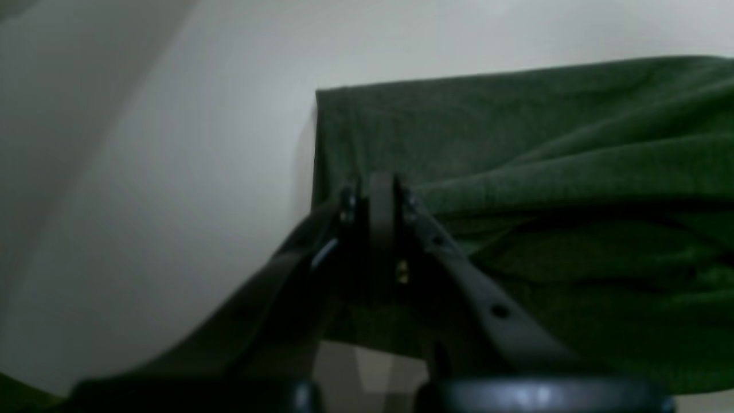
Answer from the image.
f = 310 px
Please tell me the depth of the spot at (330, 87) as seen from the camera. Use m. No need to be exact. Answer: 0.21
Camera-to-spot at (264, 189) range? Use m. No need to be exact. Answer: 0.21
Give the depth of the spot at (198, 251) relative to the camera. Use m. No need to be exact. Answer: 0.21
